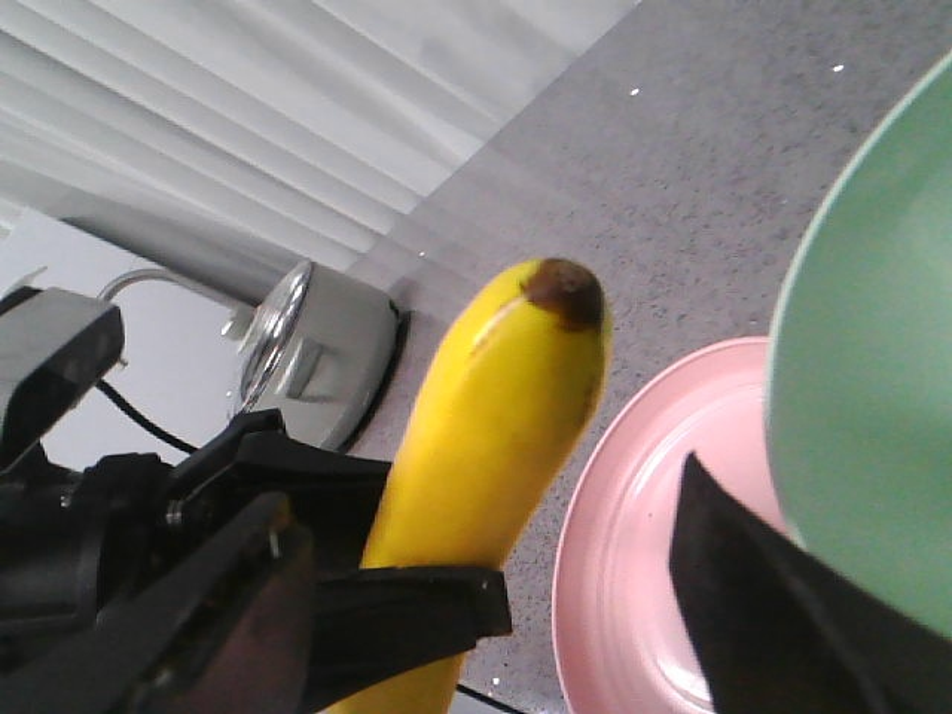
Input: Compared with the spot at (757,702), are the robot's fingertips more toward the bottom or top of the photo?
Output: The robot's fingertips are closer to the top edge than the spot at (757,702).
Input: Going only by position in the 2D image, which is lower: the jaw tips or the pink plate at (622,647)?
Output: The pink plate at (622,647) is lower in the 2D image.
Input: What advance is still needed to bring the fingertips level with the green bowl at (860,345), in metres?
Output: Around 0.108 m to go.
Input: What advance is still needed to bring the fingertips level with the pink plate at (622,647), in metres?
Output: Around 0.186 m to go.
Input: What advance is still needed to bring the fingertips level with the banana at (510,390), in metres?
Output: Around 0.042 m to go.
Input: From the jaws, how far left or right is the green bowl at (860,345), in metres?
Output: About 0.112 m to the right, I think.
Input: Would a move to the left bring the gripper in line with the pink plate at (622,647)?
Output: No
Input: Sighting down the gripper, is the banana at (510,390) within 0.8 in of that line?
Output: Yes
